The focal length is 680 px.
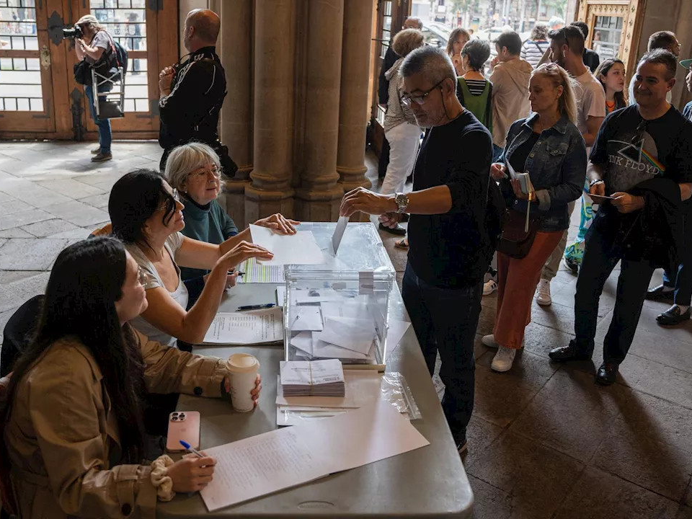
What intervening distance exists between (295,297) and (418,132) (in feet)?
11.6

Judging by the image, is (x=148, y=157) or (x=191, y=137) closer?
(x=191, y=137)

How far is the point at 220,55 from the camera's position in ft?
16.7

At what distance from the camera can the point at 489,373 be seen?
3709 millimetres

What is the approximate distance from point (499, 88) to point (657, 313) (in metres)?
1.89

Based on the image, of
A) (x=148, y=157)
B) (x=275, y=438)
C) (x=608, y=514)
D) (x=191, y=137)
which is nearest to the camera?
(x=275, y=438)

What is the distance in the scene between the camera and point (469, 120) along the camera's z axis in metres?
2.40

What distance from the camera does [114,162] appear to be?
26.4 feet

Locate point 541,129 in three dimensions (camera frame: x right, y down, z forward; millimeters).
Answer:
(975, -649, 3404)

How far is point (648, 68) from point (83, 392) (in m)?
2.77

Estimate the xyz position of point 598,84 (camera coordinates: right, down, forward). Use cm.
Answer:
(163, -113, 443)

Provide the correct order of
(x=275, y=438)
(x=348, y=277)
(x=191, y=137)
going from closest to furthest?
(x=275, y=438)
(x=348, y=277)
(x=191, y=137)

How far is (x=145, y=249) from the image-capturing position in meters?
2.29

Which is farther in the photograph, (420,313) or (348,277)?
(420,313)

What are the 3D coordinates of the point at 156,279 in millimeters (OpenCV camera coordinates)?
(-626, 66, 2221)

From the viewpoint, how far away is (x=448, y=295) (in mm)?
2571

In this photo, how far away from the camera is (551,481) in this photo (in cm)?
285

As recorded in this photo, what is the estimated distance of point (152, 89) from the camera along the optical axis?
29.3 feet

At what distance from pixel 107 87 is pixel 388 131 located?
3.91 meters

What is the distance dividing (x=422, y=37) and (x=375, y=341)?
4.00m

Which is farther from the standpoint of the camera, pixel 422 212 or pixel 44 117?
pixel 44 117

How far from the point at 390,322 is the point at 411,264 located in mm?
332

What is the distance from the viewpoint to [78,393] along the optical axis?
1.55 meters
